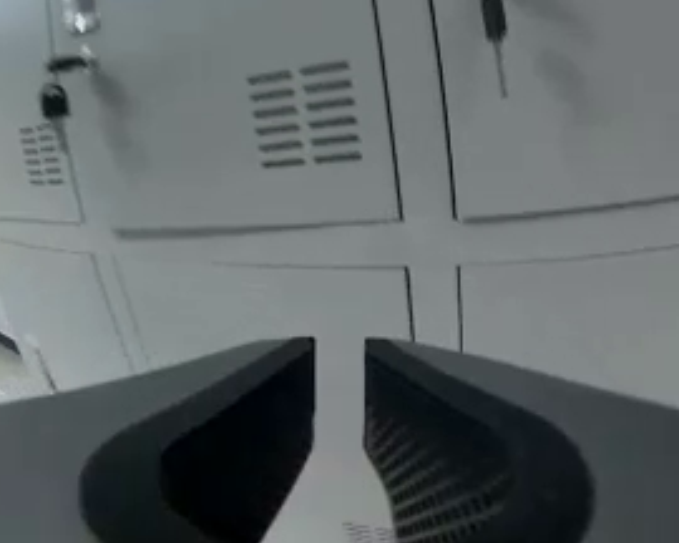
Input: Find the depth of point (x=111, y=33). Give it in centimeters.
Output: 22.3 centimeters.
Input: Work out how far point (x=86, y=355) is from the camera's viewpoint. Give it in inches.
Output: Roughly 16.6 inches.
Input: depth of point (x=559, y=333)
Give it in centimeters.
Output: Its depth is about 23.8 centimeters.
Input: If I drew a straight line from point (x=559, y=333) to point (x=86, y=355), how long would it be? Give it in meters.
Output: roughly 0.478 meters
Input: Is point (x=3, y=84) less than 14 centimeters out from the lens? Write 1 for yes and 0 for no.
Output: 0
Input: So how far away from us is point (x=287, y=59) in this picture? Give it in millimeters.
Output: The camera is 199 millimeters from point (x=287, y=59).
